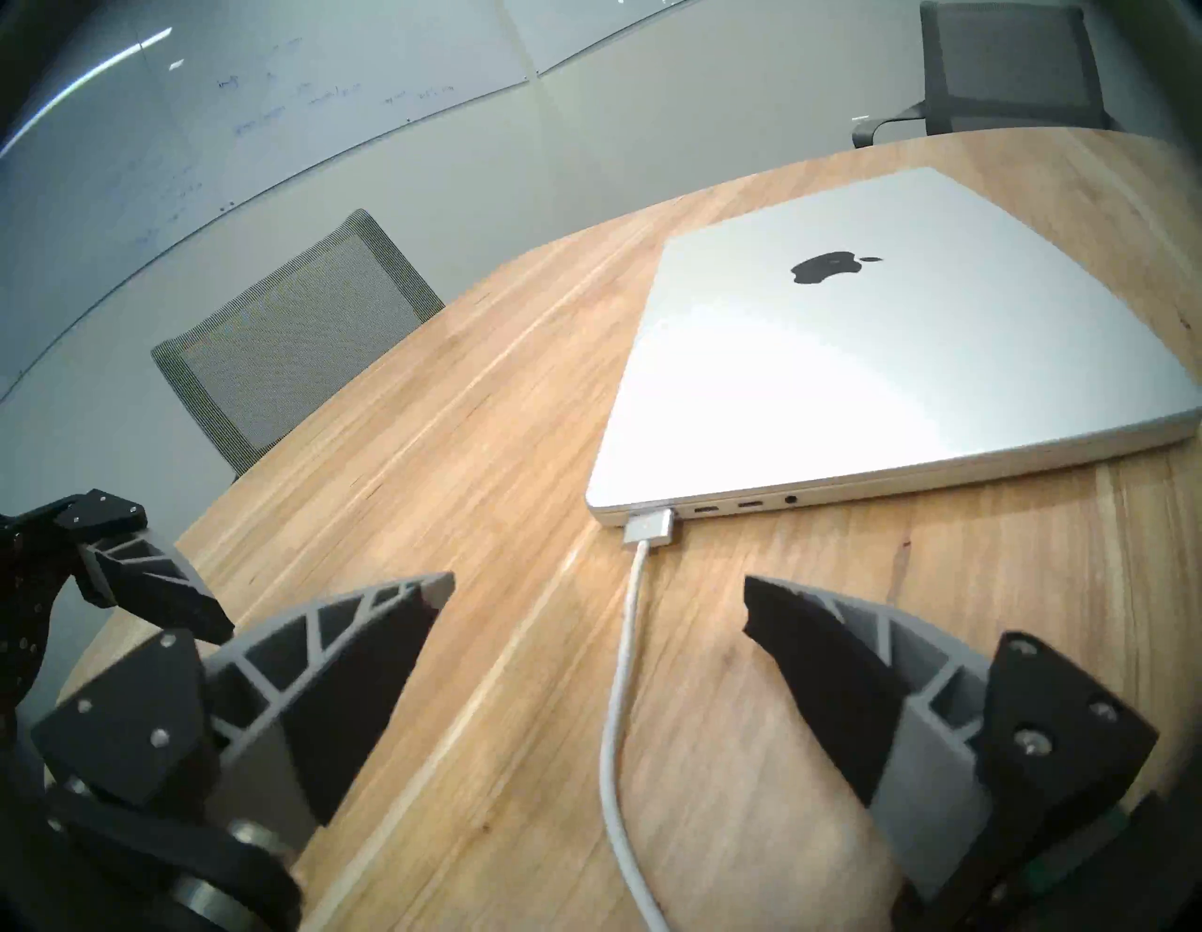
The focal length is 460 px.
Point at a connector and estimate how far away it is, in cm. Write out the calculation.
Location: (653, 525)
Opposite edges: (625, 527), (673, 527)
Span in the image = 673 - 625 = 48 px
Physical span ≈ 1.7 cm
Distance from the camera = focal length · physical span / span in the image = 460 · 1.7 / 48 = 16.3 cm
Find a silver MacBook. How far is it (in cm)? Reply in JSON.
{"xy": [870, 337], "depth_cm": 17.4}
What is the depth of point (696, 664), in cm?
12.5
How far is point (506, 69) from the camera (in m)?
2.04
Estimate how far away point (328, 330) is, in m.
0.76
